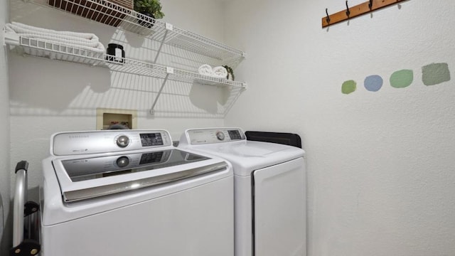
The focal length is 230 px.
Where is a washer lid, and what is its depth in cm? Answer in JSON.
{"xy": [127, 172], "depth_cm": 76.1}
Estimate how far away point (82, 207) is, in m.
0.59
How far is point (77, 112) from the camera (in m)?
1.16
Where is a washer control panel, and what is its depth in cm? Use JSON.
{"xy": [107, 141], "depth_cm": 103.2}
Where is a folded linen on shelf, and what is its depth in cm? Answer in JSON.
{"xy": [57, 36], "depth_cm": 91.9}
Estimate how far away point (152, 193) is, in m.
0.68
